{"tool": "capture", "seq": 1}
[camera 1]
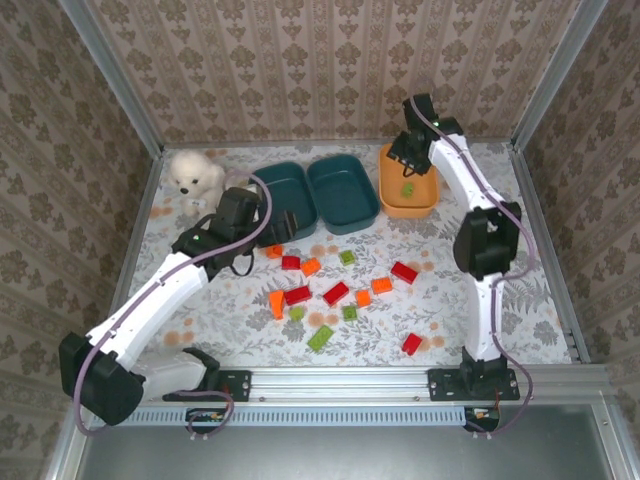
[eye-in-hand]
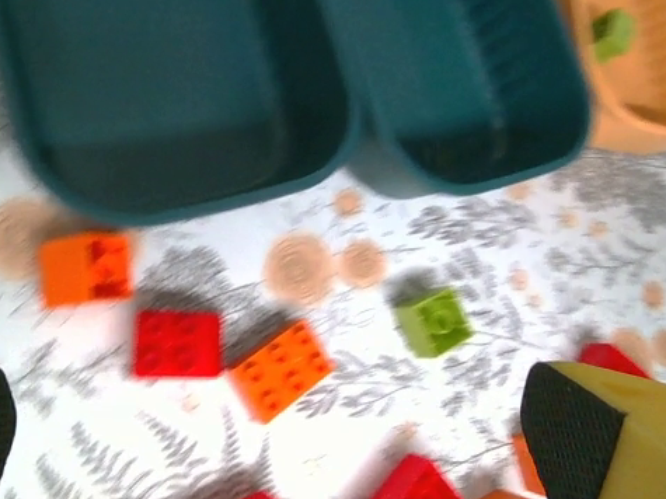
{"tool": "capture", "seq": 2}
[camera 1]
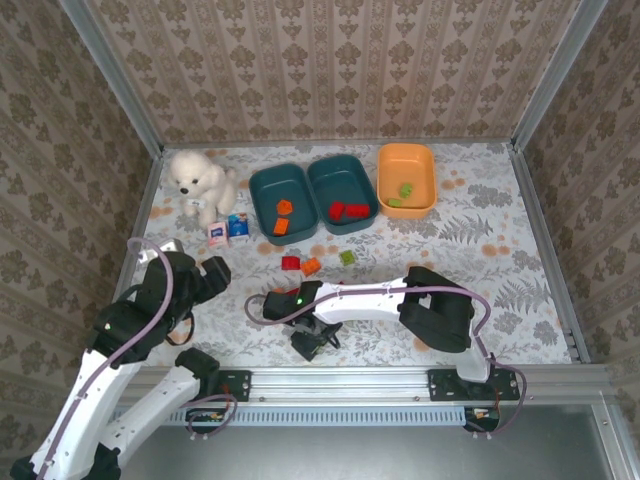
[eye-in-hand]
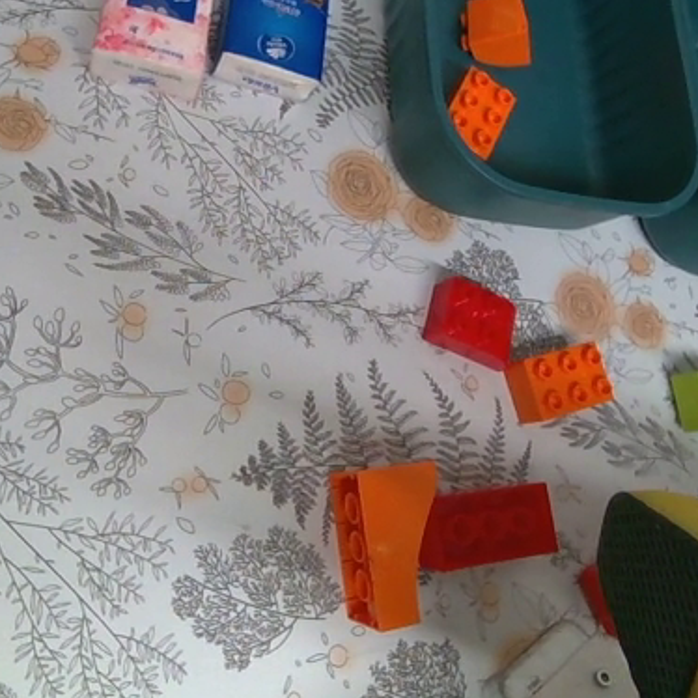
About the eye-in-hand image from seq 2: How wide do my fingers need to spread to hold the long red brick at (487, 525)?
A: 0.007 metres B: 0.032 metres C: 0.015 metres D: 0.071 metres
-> B
